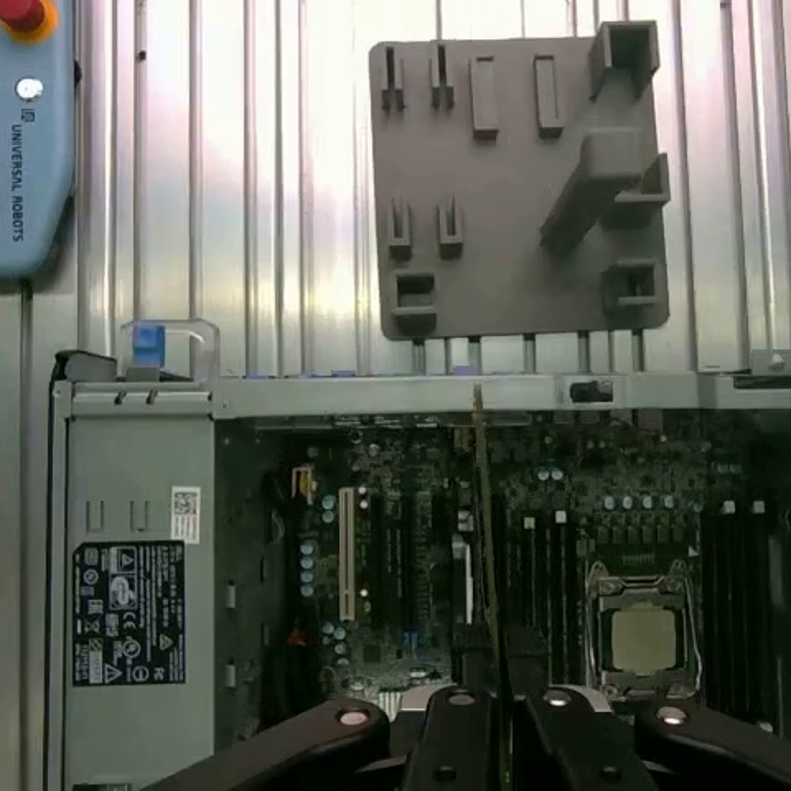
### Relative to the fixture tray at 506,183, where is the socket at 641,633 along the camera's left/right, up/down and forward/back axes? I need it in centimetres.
8.8 centimetres to the right, 31.2 centimetres down and 3.1 centimetres back.

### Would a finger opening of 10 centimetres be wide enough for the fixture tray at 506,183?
No.

